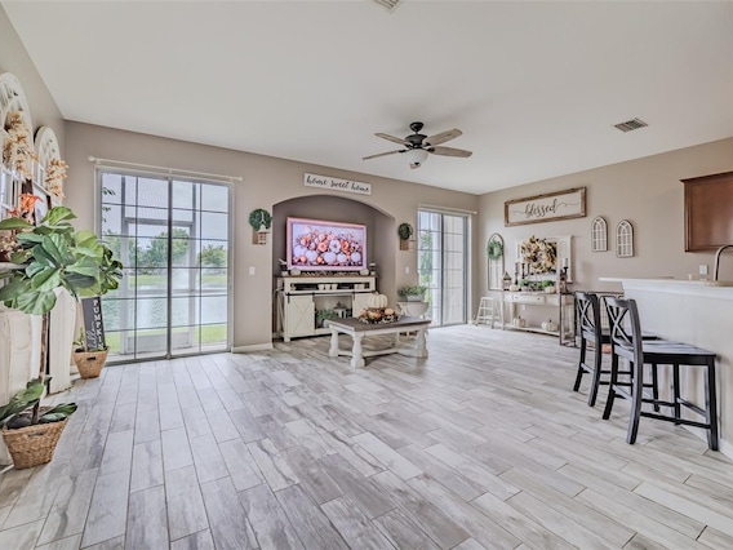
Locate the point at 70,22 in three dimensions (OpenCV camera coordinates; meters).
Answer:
(-2.10, -1.79, 2.62)

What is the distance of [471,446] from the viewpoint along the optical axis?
2348 mm

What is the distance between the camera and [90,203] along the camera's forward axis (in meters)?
4.34

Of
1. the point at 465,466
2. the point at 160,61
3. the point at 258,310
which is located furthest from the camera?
the point at 258,310

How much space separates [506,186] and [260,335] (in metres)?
5.48

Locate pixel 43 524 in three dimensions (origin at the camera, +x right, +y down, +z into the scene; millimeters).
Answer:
(-1476, 1143, 1694)

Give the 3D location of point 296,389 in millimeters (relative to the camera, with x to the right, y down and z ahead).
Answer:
(-684, 1121, 3540)

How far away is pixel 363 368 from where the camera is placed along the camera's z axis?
423cm

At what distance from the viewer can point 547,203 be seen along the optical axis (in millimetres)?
6506

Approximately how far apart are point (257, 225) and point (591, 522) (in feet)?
16.0

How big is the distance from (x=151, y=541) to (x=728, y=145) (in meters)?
6.84

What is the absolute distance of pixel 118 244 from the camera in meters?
4.57

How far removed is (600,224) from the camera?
5.76 metres

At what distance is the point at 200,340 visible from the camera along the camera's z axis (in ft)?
16.5

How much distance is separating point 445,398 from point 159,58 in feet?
12.4

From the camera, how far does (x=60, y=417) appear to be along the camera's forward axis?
2302 millimetres

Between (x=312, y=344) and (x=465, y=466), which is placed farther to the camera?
(x=312, y=344)

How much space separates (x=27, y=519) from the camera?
1.73 meters

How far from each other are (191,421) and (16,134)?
7.77 feet

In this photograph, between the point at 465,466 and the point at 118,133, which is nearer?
the point at 465,466

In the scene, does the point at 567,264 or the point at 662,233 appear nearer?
the point at 662,233

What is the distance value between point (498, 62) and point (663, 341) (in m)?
2.57

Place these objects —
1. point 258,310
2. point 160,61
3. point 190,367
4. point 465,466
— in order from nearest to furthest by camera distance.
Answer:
point 465,466 → point 160,61 → point 190,367 → point 258,310
